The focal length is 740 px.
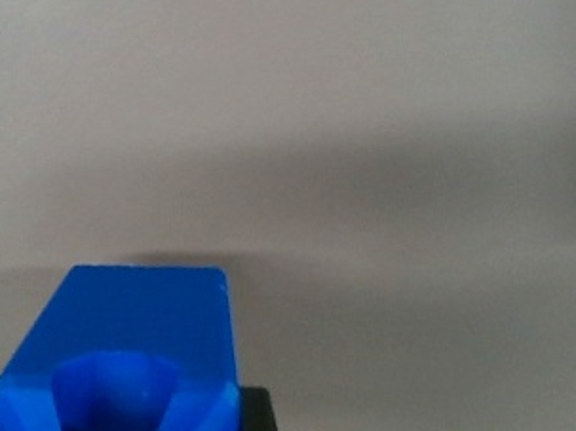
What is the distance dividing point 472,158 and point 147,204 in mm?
114

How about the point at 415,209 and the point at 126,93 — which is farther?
the point at 415,209

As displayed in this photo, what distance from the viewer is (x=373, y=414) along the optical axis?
280 millimetres

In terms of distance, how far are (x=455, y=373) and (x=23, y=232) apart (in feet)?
0.533

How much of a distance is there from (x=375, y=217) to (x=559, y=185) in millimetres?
66

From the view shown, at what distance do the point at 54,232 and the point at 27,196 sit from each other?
1.5 cm

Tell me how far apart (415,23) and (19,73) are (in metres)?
0.134

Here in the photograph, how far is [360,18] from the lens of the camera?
0.247 meters

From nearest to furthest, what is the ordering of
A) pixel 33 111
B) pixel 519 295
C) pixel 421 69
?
pixel 33 111
pixel 421 69
pixel 519 295

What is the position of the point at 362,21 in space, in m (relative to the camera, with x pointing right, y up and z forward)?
(0.025, 0.065, 0.248)

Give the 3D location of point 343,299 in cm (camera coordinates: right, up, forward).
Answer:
(1.9, -2.9, 26.8)

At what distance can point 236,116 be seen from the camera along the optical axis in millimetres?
247

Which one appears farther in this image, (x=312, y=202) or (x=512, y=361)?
(x=512, y=361)

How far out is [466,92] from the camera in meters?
0.260

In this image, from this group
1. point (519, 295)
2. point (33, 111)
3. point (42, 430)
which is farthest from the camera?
point (519, 295)

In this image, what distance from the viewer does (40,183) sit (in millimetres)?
239

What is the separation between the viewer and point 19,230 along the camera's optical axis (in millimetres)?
242

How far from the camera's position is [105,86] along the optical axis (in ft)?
0.776

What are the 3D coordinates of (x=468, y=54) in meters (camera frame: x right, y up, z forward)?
(0.061, 0.055, 0.257)

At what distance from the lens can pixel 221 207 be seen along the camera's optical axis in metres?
0.253

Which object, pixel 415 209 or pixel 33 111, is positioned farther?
pixel 415 209

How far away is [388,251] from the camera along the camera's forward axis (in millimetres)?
267

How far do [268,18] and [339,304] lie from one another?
103mm
